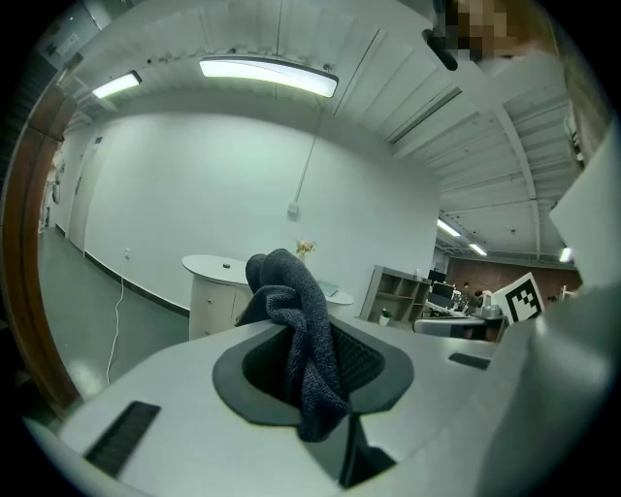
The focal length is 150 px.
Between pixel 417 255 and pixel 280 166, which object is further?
pixel 417 255

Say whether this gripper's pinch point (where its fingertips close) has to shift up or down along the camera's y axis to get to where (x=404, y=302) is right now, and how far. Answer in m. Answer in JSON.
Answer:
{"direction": "down", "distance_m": 0.654}

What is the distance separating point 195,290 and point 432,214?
272.3 cm

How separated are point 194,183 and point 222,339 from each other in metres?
1.611

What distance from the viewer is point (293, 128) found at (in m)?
1.276

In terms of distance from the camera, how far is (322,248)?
1398 millimetres

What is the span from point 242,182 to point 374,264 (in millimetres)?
1574

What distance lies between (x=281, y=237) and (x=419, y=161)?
7.182ft

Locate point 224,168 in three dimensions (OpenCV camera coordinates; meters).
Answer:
(-0.806, -0.738, 1.163)

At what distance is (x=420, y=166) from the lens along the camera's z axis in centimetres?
165.4

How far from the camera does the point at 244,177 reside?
1.208 m

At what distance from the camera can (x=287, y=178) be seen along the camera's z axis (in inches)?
50.96

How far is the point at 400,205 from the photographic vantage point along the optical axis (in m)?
1.578

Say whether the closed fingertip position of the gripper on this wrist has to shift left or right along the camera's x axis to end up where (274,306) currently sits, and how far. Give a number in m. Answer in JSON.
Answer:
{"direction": "left", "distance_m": 0.034}

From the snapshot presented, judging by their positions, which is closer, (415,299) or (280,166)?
(280,166)

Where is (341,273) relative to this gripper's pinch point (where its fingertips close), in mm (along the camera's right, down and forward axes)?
(302, 215, 1343)

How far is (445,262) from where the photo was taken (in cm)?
455.0

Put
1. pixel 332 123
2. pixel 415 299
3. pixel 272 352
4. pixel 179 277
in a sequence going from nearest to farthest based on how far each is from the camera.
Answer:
pixel 272 352, pixel 179 277, pixel 332 123, pixel 415 299

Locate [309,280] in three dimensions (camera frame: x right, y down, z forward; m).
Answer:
(-0.001, 0.024, 0.106)

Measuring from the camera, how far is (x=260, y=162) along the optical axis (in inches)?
48.49

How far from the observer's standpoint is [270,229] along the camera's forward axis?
1.287 meters

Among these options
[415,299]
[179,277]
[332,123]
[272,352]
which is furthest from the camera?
[415,299]

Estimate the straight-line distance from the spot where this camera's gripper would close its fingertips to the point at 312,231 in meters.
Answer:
1.276

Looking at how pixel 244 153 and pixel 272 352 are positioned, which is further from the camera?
pixel 244 153

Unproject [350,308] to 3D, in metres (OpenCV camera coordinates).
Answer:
(0.440, 0.672, 1.501)

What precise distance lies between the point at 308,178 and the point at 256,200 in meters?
0.531

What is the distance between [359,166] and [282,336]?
5.720 feet
